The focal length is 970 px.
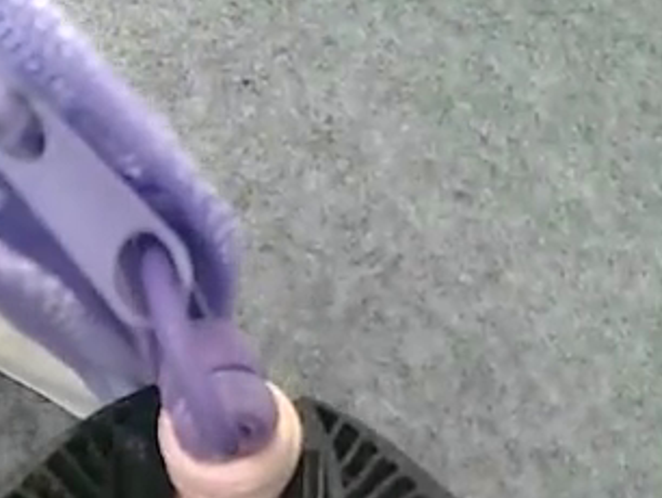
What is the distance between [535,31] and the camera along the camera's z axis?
0.36 metres

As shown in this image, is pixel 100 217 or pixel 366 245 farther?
pixel 366 245

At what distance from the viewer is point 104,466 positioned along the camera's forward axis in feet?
0.36

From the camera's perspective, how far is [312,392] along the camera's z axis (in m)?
0.29

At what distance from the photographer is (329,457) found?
0.11 m

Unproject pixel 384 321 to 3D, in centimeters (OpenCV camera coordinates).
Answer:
(1.6, 2.2, 30.3)

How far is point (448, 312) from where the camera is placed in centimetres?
30.9

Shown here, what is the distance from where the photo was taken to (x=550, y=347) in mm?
313

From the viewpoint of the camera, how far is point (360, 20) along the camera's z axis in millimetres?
343

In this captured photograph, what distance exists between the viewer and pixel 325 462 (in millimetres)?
114

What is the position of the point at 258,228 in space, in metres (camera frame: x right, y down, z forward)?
(-0.023, -0.006, 0.304)

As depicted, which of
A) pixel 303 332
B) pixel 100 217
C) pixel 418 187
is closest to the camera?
pixel 100 217

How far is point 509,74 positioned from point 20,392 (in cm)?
19.9

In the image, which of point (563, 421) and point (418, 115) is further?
point (418, 115)

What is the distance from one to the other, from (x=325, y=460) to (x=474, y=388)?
0.636ft

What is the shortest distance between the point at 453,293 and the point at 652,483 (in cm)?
8.3

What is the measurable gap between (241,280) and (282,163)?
43 mm

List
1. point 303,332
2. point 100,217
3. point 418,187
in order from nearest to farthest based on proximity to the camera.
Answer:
point 100,217 → point 303,332 → point 418,187

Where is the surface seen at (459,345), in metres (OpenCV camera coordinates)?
(0.040, 0.030, 0.306)

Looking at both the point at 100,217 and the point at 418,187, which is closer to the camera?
the point at 100,217

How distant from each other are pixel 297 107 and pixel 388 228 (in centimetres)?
5.1

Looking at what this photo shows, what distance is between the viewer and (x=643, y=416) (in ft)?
1.02

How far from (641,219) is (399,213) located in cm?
8.7
